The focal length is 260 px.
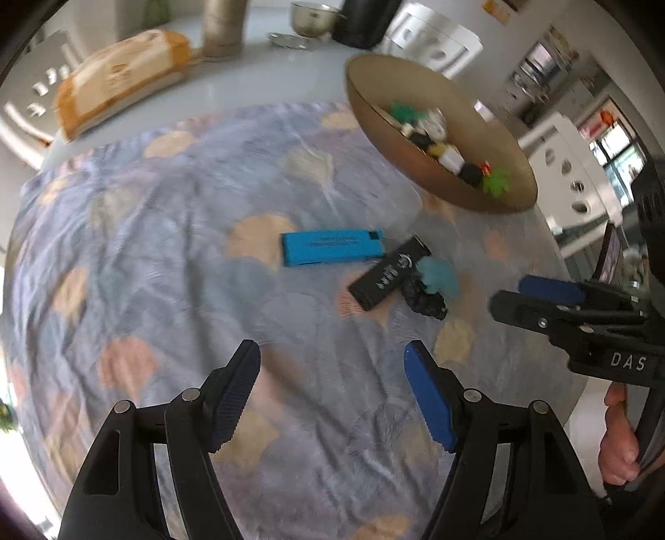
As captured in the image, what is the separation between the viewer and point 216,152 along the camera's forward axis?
0.20 metres

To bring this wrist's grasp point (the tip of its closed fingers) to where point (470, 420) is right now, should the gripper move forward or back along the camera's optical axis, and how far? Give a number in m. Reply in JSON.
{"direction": "back", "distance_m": 0.071}

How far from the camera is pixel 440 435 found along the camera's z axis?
0.07 meters

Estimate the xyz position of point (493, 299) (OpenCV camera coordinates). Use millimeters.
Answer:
(96, 13, 127)

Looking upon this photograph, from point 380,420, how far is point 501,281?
0.20 meters

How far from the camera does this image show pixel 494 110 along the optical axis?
2.74 m

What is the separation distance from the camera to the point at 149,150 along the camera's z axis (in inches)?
7.09

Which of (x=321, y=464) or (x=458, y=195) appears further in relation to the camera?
(x=458, y=195)

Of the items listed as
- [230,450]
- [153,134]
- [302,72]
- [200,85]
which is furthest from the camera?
[302,72]

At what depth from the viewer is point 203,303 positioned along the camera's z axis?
157 millimetres

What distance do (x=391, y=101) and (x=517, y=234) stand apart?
0.25 m

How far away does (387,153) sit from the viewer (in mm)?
198

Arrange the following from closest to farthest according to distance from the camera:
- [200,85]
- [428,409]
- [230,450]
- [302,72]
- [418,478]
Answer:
1. [428,409]
2. [230,450]
3. [418,478]
4. [200,85]
5. [302,72]

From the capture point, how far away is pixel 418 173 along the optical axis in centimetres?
19.0

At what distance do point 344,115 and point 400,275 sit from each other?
20.9 cm

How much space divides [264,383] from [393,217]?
0.17m

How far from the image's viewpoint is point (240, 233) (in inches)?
7.12

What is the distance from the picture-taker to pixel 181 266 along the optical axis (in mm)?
160

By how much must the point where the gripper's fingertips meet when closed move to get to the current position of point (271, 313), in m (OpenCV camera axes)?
(-0.039, -0.010, 0.038)

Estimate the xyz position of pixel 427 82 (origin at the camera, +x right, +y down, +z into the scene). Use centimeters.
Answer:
(14.3, -28.4, 27.3)

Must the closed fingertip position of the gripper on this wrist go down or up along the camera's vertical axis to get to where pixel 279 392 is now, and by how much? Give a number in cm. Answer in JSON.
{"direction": "down", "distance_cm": 4.0}

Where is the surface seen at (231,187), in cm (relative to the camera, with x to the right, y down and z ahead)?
(-8.1, -7.5, 19.1)

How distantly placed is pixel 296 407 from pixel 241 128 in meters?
0.25

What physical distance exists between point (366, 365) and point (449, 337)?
0.269 feet

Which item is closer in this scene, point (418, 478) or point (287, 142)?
point (418, 478)

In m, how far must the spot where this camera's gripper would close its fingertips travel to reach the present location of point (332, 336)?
0.04

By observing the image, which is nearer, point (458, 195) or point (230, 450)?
point (230, 450)
